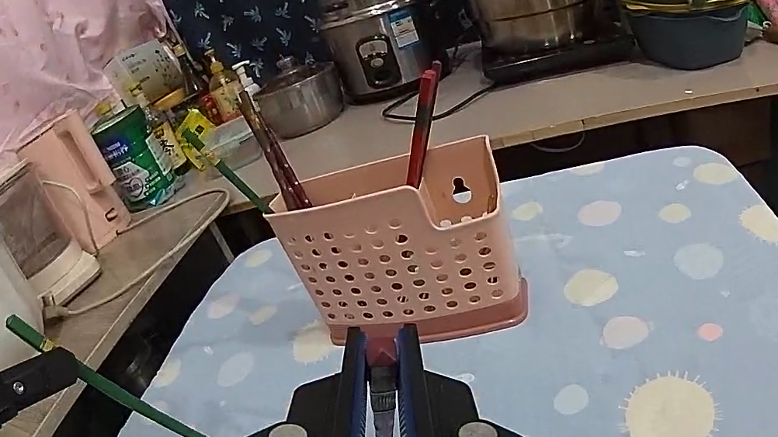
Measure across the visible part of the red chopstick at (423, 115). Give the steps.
Actual size ≈ 8.8 cm
Opposite edges: (412, 186), (432, 63)
Size in pixels = sqrt((432 - 412)^2 + (186 - 63)^2) = 125 px
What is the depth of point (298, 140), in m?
0.96
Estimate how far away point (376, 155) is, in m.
0.73
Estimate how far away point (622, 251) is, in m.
0.40
